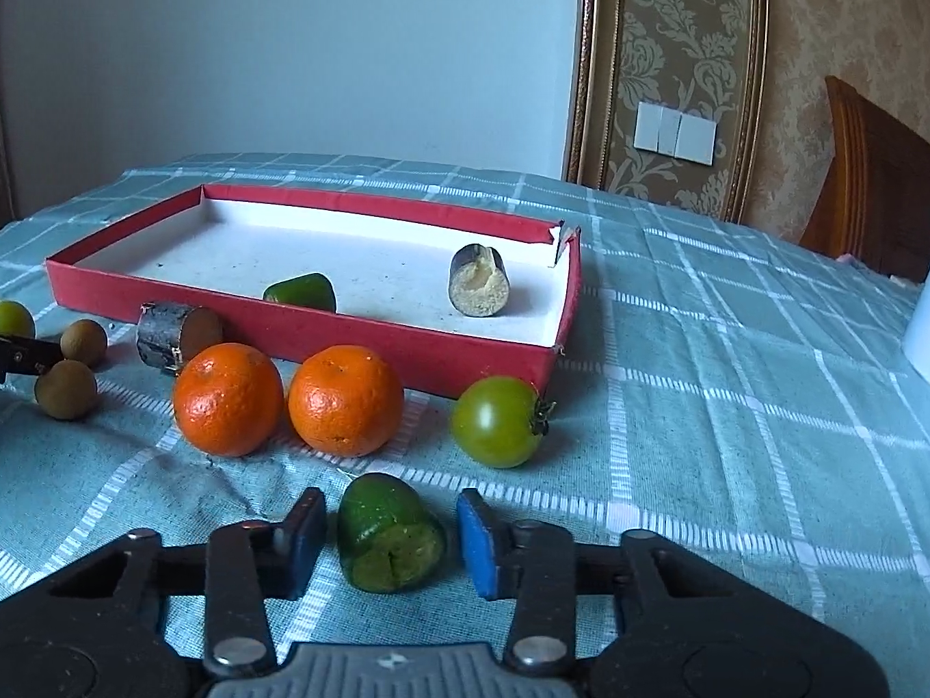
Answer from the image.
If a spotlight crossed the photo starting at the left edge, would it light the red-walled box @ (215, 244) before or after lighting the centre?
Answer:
before
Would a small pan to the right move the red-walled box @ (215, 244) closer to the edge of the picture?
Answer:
yes
